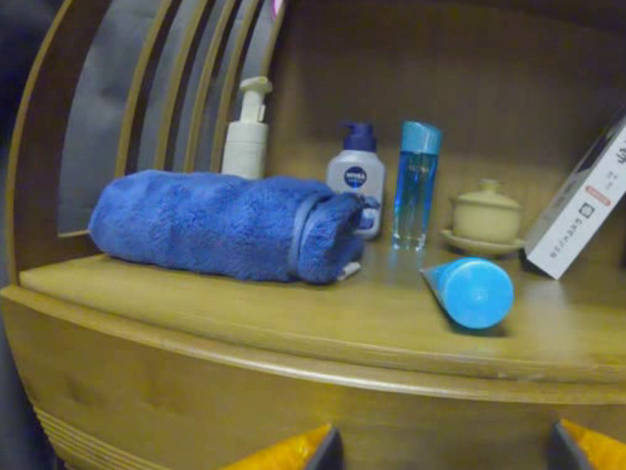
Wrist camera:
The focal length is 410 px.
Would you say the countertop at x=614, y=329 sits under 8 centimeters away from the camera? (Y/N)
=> N
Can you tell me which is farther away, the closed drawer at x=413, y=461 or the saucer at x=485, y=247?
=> saucer
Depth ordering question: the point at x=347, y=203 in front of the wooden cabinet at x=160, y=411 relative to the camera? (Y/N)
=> N
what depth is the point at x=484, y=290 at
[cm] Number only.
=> 15.3
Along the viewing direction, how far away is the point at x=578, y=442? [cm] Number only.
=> 9.8
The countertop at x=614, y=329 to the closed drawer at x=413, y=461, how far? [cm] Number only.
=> 12.8
